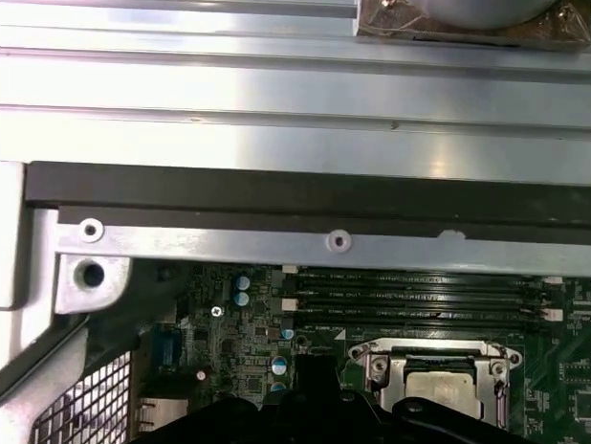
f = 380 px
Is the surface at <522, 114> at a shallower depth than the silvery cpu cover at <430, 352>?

Nope.

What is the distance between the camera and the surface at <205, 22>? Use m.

0.26 meters.

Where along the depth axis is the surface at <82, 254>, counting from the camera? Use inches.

3 inches.

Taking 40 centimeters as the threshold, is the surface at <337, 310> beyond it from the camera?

Nope.

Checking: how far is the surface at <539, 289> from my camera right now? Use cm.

22 centimeters.

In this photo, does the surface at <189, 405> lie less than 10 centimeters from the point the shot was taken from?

Nope.

